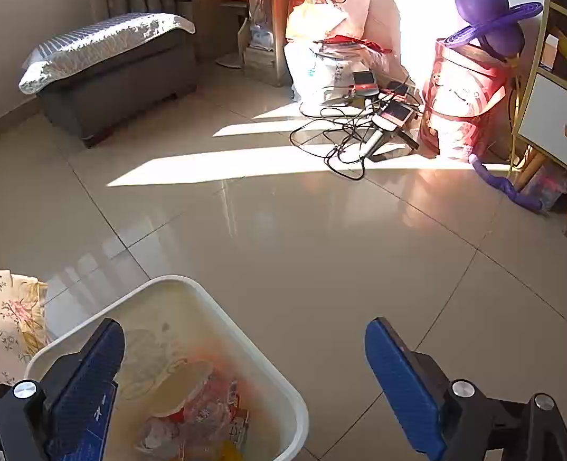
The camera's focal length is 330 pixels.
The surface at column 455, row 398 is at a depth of 6.7 centimeters.
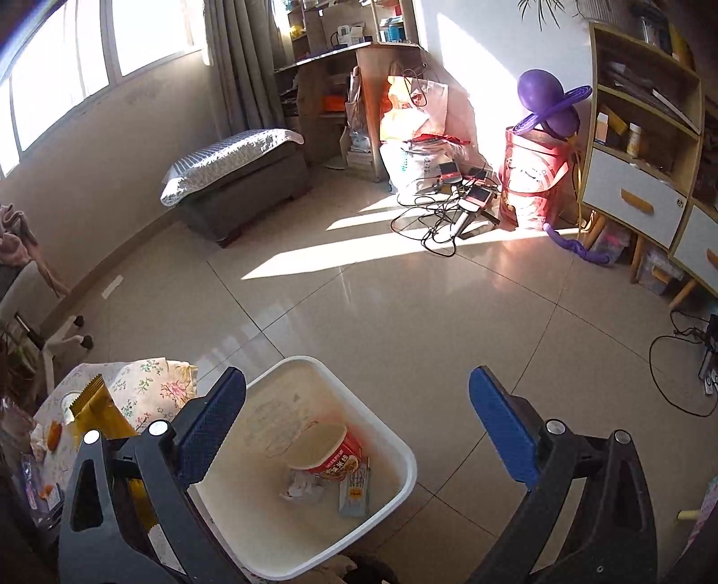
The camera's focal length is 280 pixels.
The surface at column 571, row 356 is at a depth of 51.4 centimeters.
